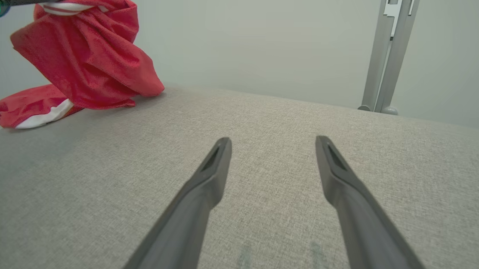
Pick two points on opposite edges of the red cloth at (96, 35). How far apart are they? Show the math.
Actual size ≈ 16.5 cm
Edge pixels: (52, 83), (130, 0)
Apparent size = sqrt((130 - 52)^2 + (83 - 0)^2) = 114 px
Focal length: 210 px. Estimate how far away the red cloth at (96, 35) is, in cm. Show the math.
Distance from the camera = focal length * actual size / apparent size = 210 * 16.5 / 114 = 30.4 cm
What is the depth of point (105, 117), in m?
0.339
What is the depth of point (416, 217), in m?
0.161
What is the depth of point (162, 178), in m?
0.211
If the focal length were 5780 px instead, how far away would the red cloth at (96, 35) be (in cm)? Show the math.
Distance from the camera = focal length * actual size / apparent size = 5780 * 16.5 / 114 = 836.6 cm
